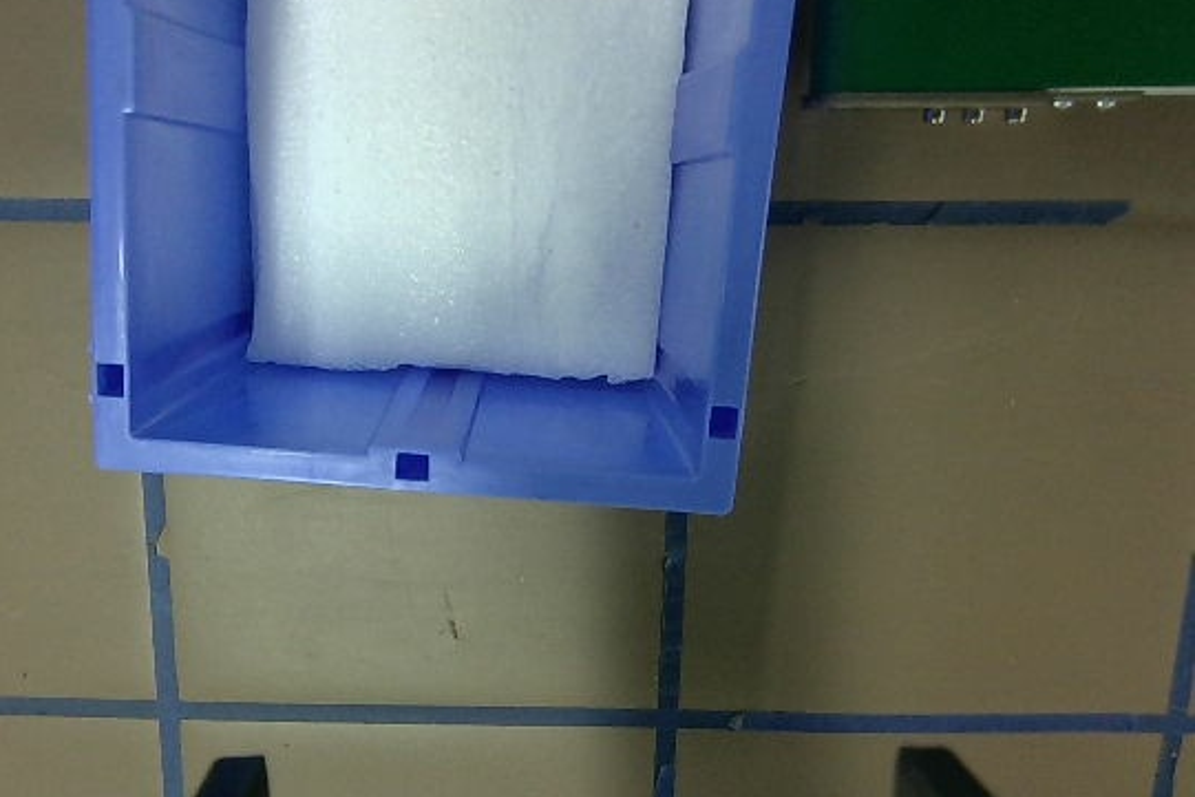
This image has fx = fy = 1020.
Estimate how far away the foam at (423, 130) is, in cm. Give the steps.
Physical size ≈ 15.9 cm
Edges: (252, 130), (670, 130)
Apparent size = 670 - 252 = 418 px
Depth = focal length * physical size / apparent size = 1020 * 15.9 / 418 = 38.8 cm
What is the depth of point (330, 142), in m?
0.392
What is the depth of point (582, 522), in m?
0.466
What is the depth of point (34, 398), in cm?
45.8
